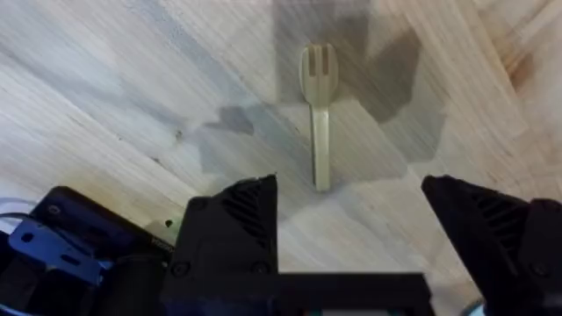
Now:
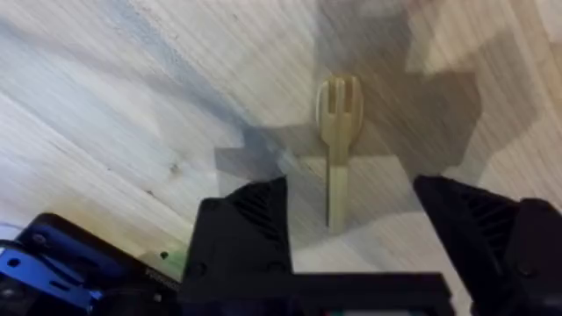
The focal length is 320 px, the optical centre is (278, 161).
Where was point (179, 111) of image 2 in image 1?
[183, 80]
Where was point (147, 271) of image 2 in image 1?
[153, 240]
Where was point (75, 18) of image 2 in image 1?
[96, 0]
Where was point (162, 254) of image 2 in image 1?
[167, 223]
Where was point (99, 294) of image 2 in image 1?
[109, 264]
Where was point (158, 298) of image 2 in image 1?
[165, 265]
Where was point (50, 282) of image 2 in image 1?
[61, 256]
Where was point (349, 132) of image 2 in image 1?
[327, 93]
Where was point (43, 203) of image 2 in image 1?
[57, 176]
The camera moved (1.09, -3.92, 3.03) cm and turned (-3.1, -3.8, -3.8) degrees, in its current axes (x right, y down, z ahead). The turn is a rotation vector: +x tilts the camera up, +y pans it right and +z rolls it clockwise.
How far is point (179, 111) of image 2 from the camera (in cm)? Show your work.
In image 1: (183, 80)
Lens distortion: small
Without the rotation = (183, 80) rotated by (3.1, 3.8, 3.8) degrees = (210, 57)
Disparity in y = 57 - 111 = -54 px
Pixels from centre = 57 - 161 = -104 px
Depth = (focal length · move down - pixels from centre · move ahead) / disparity = (320 · (-3.92) - (-104) · 3.03) / (-54) = (-1254.4 - (-315.12)) / (-54) = -939.28 / (-54) = 17.4 cm
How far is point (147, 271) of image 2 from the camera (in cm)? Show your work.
In image 1: (153, 240)
Lens distortion: small
Without the rotation = (153, 240) rotated by (3.1, 3.8, 3.8) degrees = (174, 213)
Disparity in y = 213 - 271 = -58 px
Pixels from centre = 213 - 161 = 52 px
Depth = (focal length · move down - pixels from centre · move ahead) / disparity = (320 · (-3.92) - 52 · 3.03) / (-58) = (-1254.4 - 157.56) / (-58) = -1411.96 / (-58) = 24.3 cm
